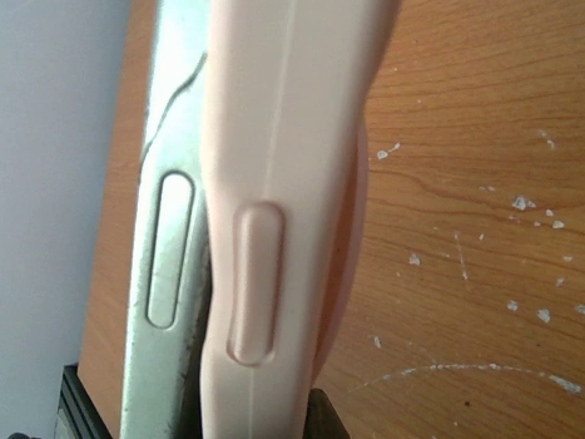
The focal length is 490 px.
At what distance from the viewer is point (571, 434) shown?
0.559ft

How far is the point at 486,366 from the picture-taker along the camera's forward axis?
0.652 ft

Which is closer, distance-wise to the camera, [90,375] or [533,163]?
[533,163]

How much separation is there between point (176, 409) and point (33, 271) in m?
0.760

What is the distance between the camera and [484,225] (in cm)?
20.8

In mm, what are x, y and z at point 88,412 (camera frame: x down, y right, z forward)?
(258, -274, 630)

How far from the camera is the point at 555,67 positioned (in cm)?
19.3

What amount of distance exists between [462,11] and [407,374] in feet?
0.553

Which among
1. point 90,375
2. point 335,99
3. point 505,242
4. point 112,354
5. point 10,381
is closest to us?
point 335,99

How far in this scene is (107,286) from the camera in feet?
2.062

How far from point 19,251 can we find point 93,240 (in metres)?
0.108

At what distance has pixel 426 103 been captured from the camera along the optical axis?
241mm

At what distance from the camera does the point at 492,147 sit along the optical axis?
20.9cm

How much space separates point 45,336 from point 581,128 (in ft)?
2.554

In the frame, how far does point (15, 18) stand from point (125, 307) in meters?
0.438

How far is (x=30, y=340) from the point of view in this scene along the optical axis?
2.403 feet

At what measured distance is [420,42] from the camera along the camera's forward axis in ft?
0.818

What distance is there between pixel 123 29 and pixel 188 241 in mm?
790

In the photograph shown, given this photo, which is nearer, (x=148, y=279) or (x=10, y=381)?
(x=148, y=279)

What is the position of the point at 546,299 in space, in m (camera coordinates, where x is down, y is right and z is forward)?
(0.029, 0.094, 0.183)

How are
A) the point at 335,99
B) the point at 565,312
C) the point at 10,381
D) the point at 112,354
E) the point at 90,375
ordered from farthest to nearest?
the point at 10,381 → the point at 90,375 → the point at 112,354 → the point at 565,312 → the point at 335,99

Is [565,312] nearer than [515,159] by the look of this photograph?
Yes

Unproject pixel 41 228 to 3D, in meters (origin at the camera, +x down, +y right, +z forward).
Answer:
(0.014, -0.379, 0.720)
